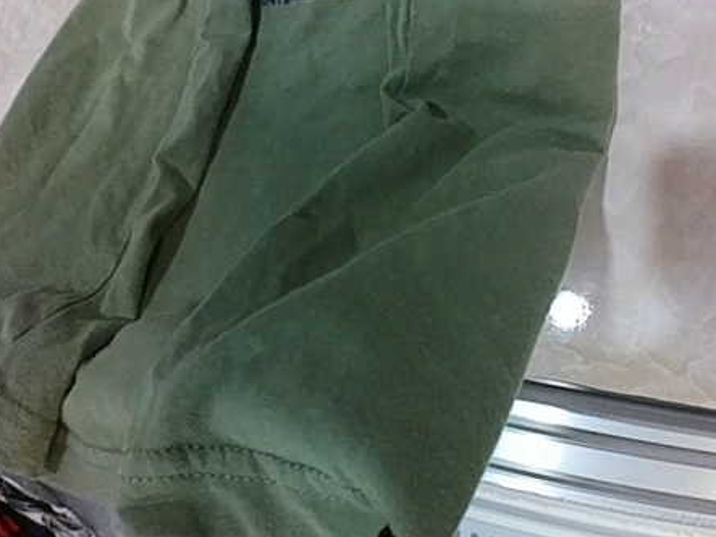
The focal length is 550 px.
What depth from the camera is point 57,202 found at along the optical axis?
0.255m

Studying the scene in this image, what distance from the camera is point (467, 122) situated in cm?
19.8

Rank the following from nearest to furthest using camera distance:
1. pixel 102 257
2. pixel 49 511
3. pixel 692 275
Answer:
pixel 692 275 < pixel 102 257 < pixel 49 511

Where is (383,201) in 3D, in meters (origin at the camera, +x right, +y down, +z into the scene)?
(0.009, -0.025, 0.201)

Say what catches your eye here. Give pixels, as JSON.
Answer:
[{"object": "green cloth", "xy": [311, 235]}]

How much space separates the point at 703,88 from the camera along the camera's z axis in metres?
0.160

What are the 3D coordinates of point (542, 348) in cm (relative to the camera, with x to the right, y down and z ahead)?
(7.9, 3.5, 22.8)

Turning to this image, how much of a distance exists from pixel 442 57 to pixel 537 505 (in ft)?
0.727

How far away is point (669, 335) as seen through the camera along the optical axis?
19.7 centimetres

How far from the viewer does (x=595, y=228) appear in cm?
19.9

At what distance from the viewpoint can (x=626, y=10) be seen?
0.164 meters

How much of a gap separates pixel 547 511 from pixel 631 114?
0.659 feet

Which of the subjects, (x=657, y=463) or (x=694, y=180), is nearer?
(x=694, y=180)

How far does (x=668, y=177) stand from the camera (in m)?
0.177

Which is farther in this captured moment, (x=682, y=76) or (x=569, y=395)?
(x=569, y=395)

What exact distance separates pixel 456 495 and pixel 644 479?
181mm

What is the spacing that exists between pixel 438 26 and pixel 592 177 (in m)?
0.080

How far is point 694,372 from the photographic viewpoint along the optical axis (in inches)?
7.74
